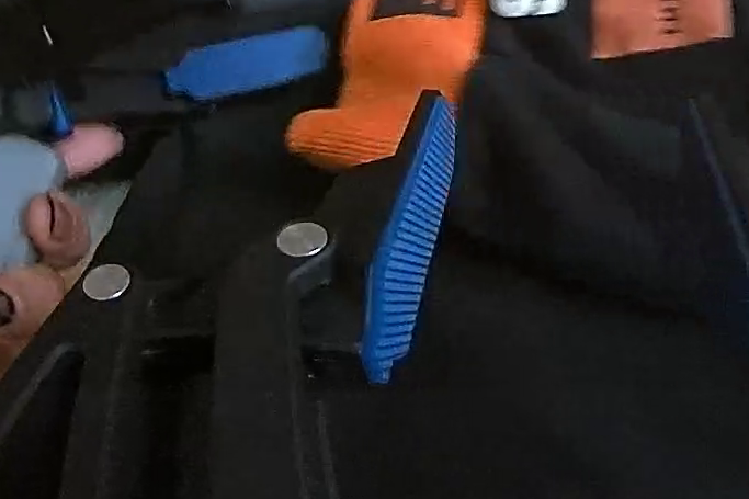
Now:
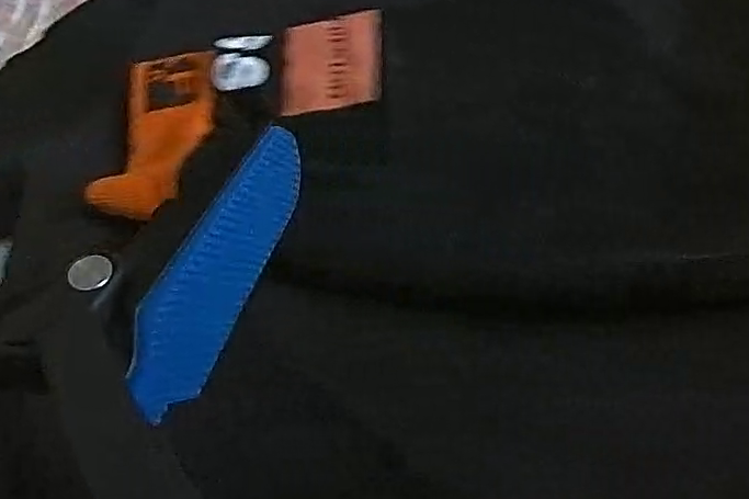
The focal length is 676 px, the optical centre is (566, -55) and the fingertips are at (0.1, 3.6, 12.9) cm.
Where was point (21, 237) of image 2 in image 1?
[152, 186]
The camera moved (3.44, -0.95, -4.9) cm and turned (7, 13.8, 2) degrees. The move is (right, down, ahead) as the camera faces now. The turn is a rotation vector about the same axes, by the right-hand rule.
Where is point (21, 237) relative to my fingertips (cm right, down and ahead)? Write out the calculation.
In image 1: (152, 186)
Lens distortion: too large to triangulate
Depth by eye ≈ 19.2 cm
Right of the camera ≈ -22.8 cm
Down from the camera ≈ 12.2 cm
From the fingertips = (right, down, depth) - fingertips = (-22.8, 12.2, 19.2) - (0.1, 3.6, 12.9) = (-22.9, 8.6, 6.3) cm
Is that point where the fingertips would close? no
